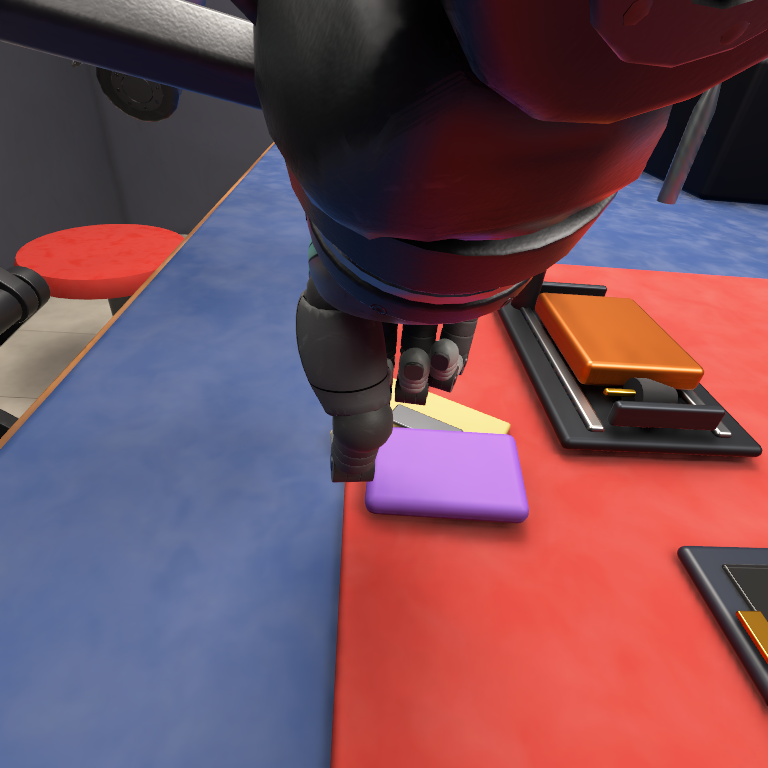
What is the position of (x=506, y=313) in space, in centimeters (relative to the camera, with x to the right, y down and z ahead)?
(11.6, -6.7, 44.7)

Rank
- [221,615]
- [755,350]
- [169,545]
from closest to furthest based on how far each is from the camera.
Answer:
1. [221,615]
2. [169,545]
3. [755,350]

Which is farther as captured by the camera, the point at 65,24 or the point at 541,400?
the point at 541,400

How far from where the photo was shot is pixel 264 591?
0.230 m

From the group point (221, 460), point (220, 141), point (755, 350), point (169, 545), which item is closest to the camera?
point (169, 545)

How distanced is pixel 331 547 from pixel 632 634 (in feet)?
0.493

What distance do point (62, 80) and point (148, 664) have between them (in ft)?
8.858

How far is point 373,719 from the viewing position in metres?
0.184

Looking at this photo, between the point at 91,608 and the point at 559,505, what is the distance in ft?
0.814

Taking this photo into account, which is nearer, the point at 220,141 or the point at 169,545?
the point at 169,545

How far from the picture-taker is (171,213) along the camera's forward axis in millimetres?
2673

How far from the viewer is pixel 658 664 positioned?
0.210 metres

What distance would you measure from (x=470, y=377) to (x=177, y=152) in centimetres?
269.5

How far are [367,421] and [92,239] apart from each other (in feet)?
5.211

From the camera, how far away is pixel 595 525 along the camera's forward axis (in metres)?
0.270

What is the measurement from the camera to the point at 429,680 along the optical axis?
0.645ft

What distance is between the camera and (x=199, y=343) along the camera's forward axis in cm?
40.3

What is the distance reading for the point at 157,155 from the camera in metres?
2.496

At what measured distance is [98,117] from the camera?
93.07 inches

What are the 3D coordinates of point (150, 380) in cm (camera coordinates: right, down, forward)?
(-17.6, -0.3, 35.6)

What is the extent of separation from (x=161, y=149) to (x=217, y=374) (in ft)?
8.697

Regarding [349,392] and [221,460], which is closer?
[349,392]

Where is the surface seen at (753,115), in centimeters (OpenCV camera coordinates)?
(72.3, -52.5, 92.5)
